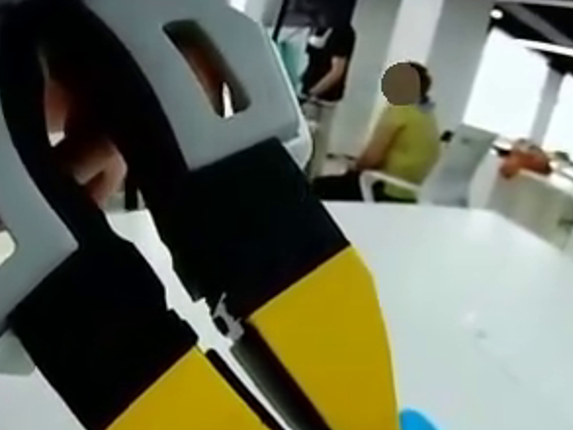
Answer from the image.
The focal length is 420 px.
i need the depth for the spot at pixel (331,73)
239 cm
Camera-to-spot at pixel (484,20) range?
353 cm
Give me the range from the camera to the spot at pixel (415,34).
358 cm
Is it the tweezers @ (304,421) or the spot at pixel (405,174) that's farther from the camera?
the spot at pixel (405,174)
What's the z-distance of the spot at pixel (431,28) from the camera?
343 cm
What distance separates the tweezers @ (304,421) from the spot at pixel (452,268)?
63 cm
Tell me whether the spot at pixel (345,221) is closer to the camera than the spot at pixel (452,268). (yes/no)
no
